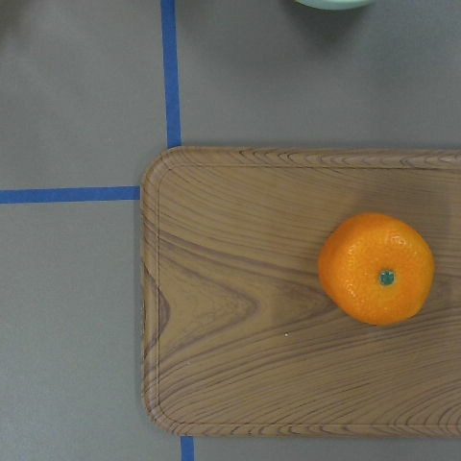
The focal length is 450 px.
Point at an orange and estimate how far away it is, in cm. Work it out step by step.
Pixel: (376, 266)
Endpoints: (324, 243), (427, 294)
Apparent span = √((427 - 324)² + (294 - 243)²) = 115 px
Physical span ≈ 7.2 cm
Distance = focal length · physical span / apparent span = 450 · 7.2 / 115 = 28.2 cm
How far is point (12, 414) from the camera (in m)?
0.34
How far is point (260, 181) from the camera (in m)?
0.32
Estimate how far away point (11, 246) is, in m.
0.33
